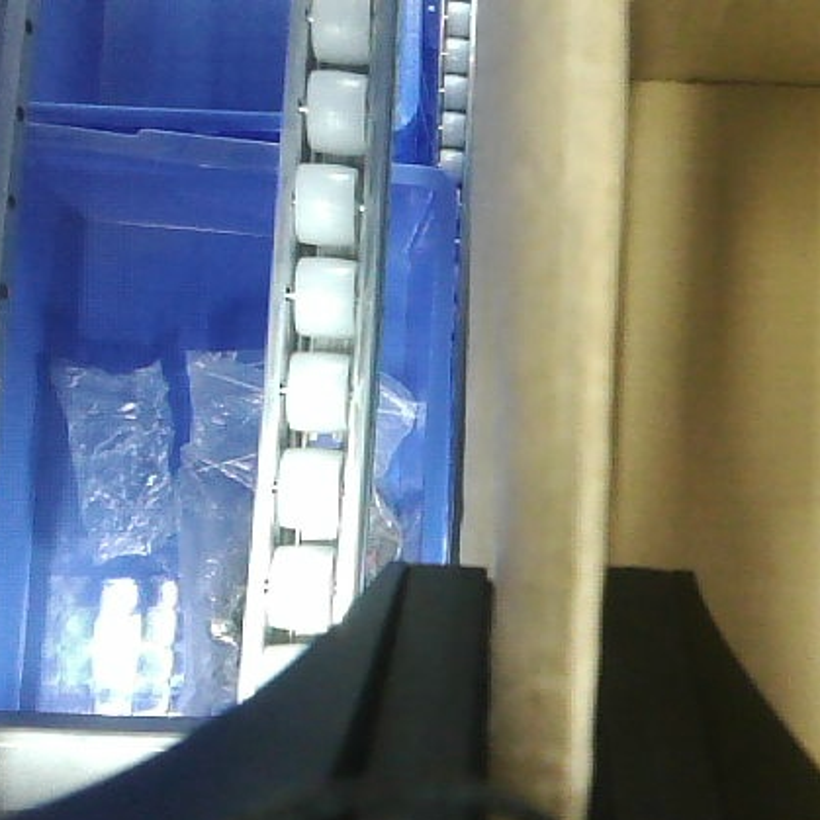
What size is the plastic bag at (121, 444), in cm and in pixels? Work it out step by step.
True size ≈ 16.5 cm
Edges: (107, 373), (143, 553)
Apparent size = √((143 - 107)² + (553 - 373)²) = 184 px
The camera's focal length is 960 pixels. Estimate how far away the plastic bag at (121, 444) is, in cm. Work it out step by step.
Depth = focal length × true size / apparent size = 960 × 16.5 / 184 = 86.1 cm
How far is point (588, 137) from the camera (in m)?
0.092
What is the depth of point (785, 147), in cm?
34.7
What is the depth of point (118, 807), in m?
0.070
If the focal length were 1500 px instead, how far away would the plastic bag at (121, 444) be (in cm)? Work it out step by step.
Depth = focal length × true size / apparent size = 1500 × 16.5 / 184 = 134.5 cm
